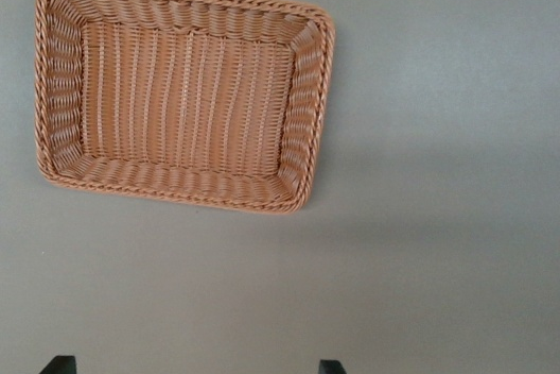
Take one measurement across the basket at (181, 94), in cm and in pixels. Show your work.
Real size ≈ 34.5 cm
Opposite edges: (36, 75), (323, 111)
Size in the image = √((323 − 36)² + (111 − 75)²) = 289 px
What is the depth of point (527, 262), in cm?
60.0
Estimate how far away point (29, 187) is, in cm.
58.0
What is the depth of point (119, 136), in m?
0.560
